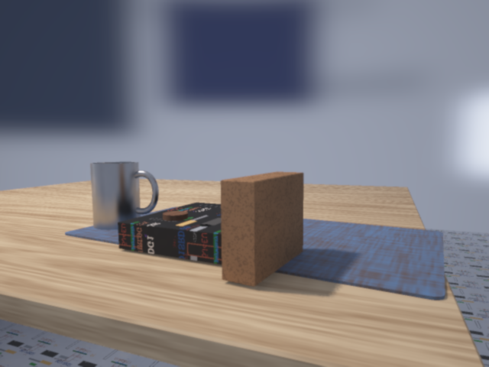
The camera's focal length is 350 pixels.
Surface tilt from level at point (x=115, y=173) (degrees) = 90
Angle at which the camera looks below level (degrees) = 6
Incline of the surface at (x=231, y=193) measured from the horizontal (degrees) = 90
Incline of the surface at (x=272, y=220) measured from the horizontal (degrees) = 90
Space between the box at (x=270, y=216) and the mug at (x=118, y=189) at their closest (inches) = 8
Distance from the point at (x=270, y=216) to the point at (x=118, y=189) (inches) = 11
